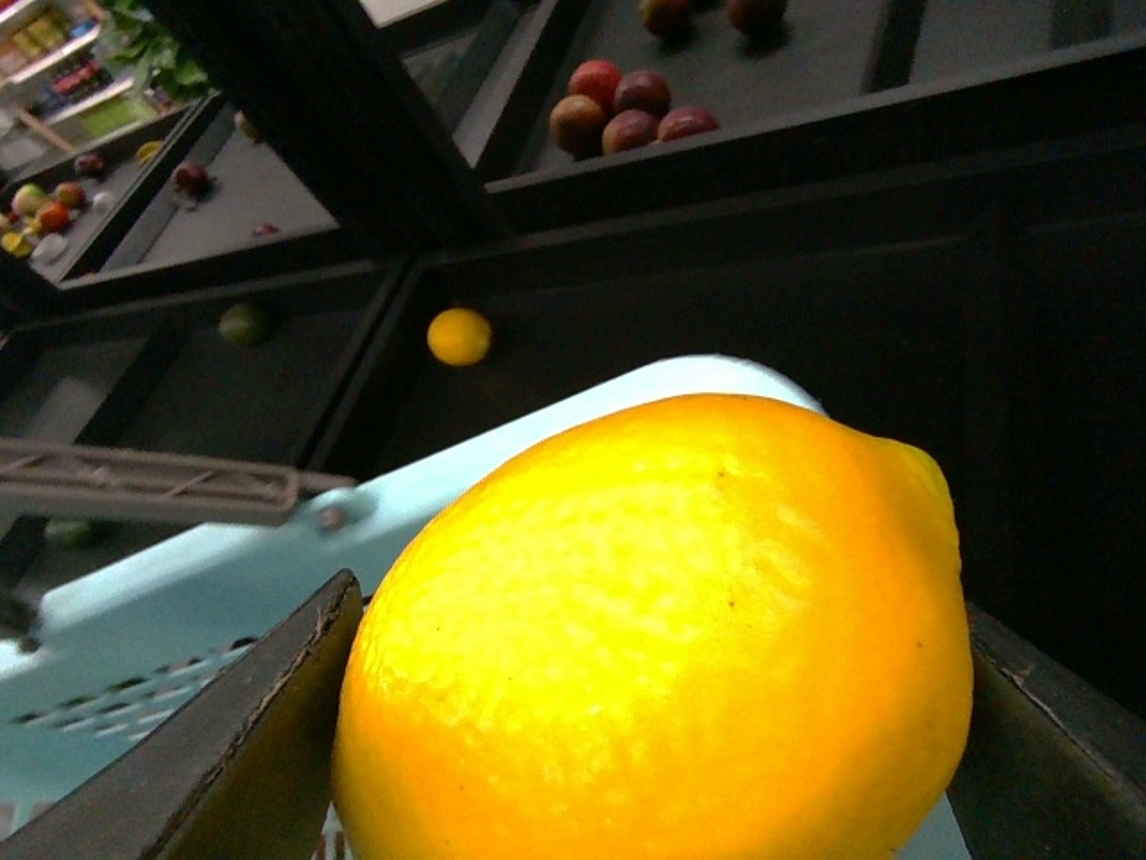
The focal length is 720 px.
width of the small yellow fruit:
0.076 m.
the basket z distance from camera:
0.196 m.
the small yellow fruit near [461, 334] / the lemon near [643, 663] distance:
0.793 m.
